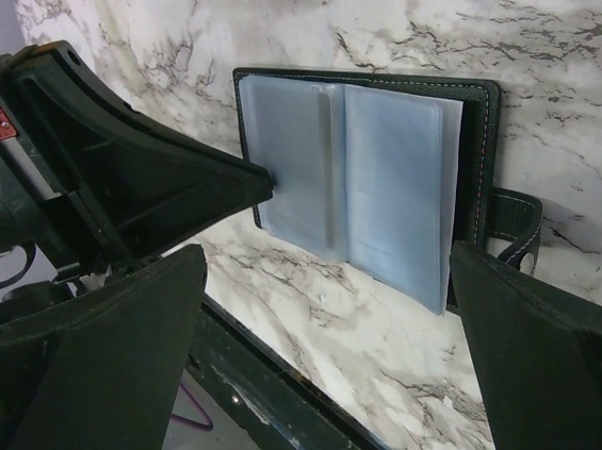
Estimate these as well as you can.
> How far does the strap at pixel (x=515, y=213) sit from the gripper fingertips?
About 0.074 m straight-line.
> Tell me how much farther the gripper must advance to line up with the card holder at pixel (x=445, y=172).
0.027 m in the pointing direction.
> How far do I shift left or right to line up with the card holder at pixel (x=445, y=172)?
0.045 m right to line up with the card holder at pixel (x=445, y=172).
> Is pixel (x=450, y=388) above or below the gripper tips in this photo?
In the photo, pixel (x=450, y=388) is below the gripper tips.
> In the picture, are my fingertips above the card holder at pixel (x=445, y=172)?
No.
